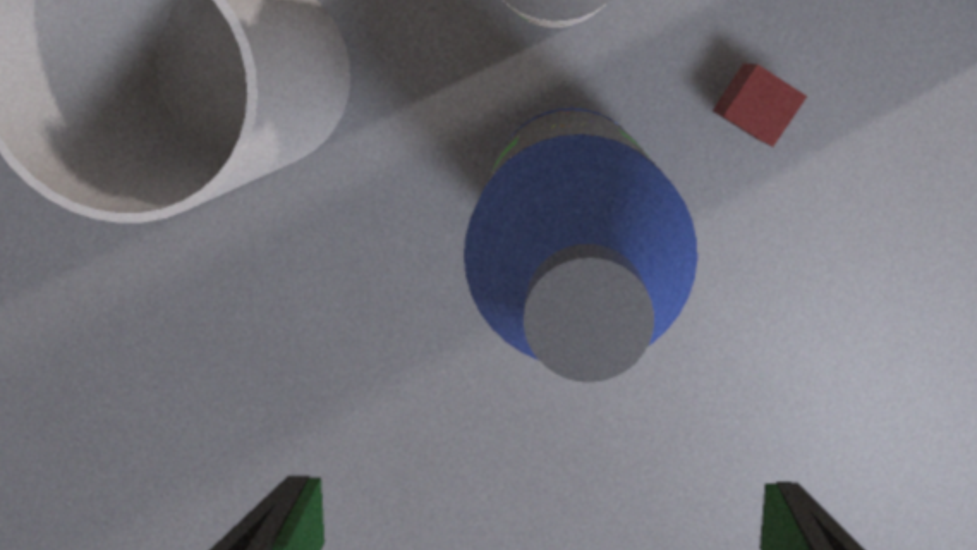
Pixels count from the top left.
Question: Which way is the bottle at (581, 282) from the hand, and how far along each of the hand's axes? I need it in centimeters. Return JSON. Positive means right and up and forward.
Answer: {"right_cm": 0.8, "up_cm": 1.2, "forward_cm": 6.8}

Question: How far apart are the fingertips and the mug? I need it in centimeters. Return JSON.
Answer: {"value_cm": 30.1}

Question: need to line up on the block, how much each way
I need it in centimeters. Return JSON. Use signs: + is right and up.
Answer: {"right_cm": 8.8, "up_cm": 3.7}

Question: Does aligning the hand with the spot at (186, 322) involve moving right? Return JSON.
Answer: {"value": false}

Question: Going 30 centimeters along the direction the fingers point: short of the block still? Return JSON.
Answer: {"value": false}

Question: How far in the gripper's pointing direction does the spot at (186, 322) lie beyond the fingertips? I need it in centimeters. Return JSON.
Answer: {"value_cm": 24.6}

